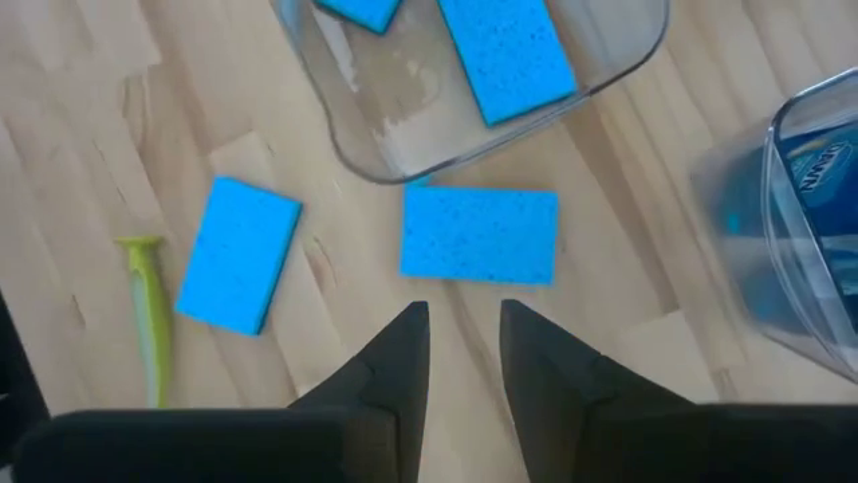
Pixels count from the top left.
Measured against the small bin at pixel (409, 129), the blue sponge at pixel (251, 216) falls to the left in the image.
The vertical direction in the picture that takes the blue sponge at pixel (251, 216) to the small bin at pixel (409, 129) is up.
